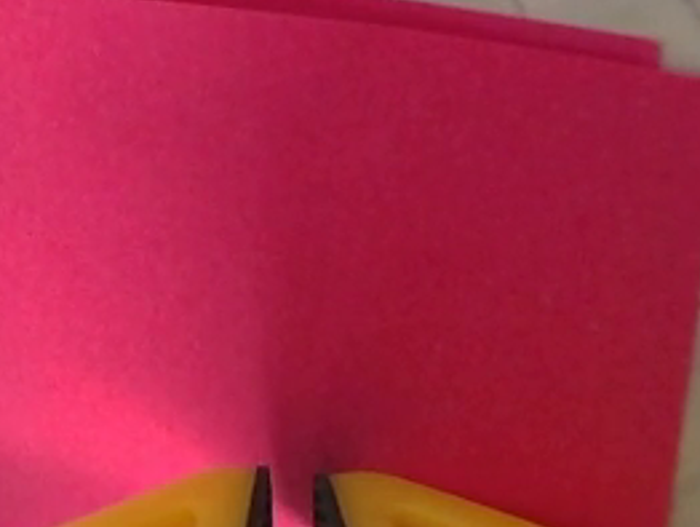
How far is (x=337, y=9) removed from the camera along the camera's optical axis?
67 millimetres

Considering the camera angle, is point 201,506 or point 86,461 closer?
point 201,506

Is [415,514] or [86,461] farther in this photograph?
[86,461]

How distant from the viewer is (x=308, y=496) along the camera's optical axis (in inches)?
3.81

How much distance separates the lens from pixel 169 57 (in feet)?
0.246

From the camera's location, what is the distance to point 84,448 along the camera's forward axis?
11.4 cm

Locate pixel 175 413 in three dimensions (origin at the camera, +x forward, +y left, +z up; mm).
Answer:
(101, 17, -14)

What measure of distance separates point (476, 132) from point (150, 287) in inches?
1.49

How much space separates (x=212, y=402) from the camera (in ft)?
0.316

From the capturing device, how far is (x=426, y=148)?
68 millimetres

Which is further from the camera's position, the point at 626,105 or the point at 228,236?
the point at 228,236

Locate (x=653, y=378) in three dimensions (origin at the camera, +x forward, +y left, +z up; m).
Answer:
(0.069, -0.019, -0.007)

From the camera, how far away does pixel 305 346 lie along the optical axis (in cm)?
8.5

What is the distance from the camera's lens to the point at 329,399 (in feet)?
0.286

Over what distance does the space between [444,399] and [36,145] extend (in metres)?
0.041

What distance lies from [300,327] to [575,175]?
29mm

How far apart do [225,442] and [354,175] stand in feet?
0.120

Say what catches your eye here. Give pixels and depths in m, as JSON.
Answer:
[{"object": "doubled sheet", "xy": [244, 231], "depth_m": 0.081}]
